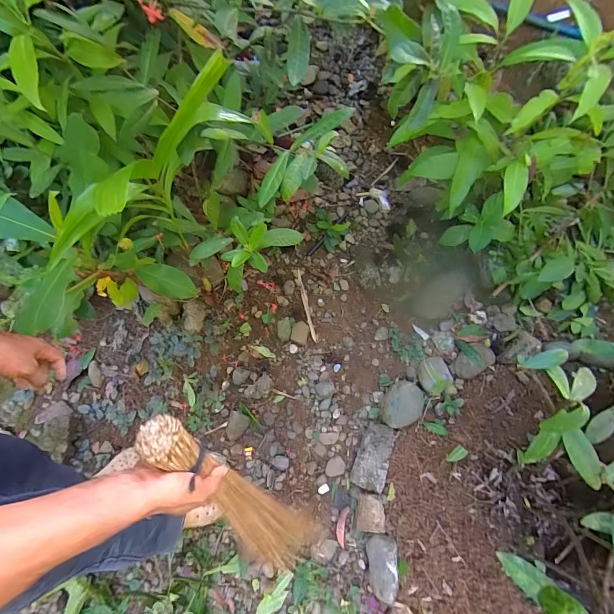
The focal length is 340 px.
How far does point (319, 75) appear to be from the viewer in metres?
1.219

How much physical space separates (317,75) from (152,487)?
52.61 inches

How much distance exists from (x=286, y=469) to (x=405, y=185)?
92.1 cm

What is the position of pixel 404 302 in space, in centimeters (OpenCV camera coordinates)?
(28.8, -1.3, 100.9)

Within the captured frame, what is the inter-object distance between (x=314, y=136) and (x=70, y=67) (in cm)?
44.1

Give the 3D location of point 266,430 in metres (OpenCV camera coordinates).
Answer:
(-0.113, 0.348, 0.957)

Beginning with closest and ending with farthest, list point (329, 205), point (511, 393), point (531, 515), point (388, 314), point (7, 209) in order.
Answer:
point (7, 209)
point (531, 515)
point (511, 393)
point (388, 314)
point (329, 205)

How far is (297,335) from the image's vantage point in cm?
102.7

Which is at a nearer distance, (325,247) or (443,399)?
(443,399)

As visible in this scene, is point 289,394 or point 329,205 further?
point 329,205

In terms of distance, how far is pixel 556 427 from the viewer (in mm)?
413

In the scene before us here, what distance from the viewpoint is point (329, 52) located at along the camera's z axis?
123.7cm

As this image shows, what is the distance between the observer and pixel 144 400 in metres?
1.019

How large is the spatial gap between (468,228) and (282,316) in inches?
21.90

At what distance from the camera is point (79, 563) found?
49.6 cm

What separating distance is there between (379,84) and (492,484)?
1.294 meters

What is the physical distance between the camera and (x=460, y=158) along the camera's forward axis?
28.22 inches

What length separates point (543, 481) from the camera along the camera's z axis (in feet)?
2.455

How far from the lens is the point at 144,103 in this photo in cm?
52.8

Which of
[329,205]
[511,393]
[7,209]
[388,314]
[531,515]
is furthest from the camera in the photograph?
[329,205]

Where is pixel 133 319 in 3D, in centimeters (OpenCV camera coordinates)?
(-55.3, 4.0, 108.5)

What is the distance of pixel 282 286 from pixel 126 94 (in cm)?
62.9

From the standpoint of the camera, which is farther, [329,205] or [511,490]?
[329,205]
